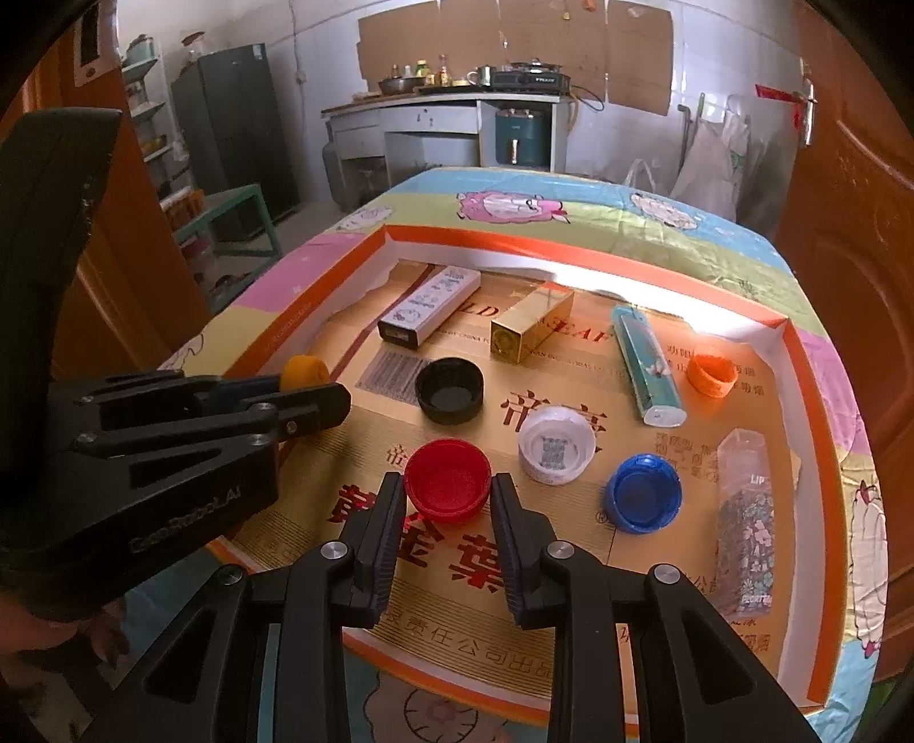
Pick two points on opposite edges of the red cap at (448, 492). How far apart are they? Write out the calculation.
Real size ~ 3.1 cm
Opposite edges: (448, 438), (448, 524)
Size in pixels = 524 - 438 = 86 px
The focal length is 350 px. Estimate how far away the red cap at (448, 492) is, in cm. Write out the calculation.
Distance from the camera = focal length * real size / size in pixels = 350 * 3.1 / 86 = 12.6 cm
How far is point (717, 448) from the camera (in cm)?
12.9
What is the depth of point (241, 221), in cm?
189.1
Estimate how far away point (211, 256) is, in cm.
152.8
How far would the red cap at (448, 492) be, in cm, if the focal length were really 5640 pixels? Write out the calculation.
Distance from the camera = focal length * real size / size in pixels = 5640 * 3.1 / 86 = 203.3 cm
